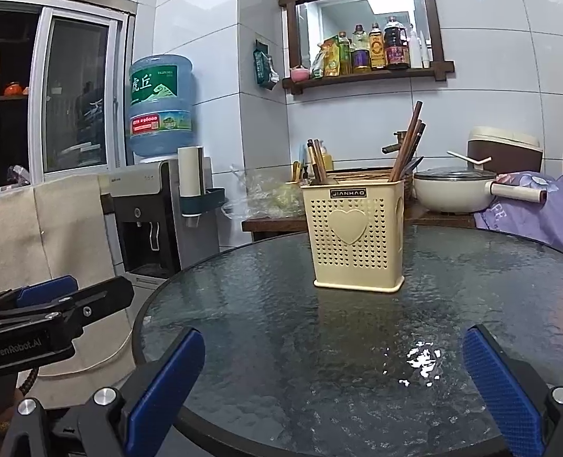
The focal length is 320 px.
Between the point at x=486, y=210 and the point at x=165, y=199, the greater distance from the camera belongs to the point at x=165, y=199.
The point at x=187, y=232 is at a depth of 1151 millimetres.
From the point at x=187, y=232 to the point at x=165, y=199 it is 158 millimetres.
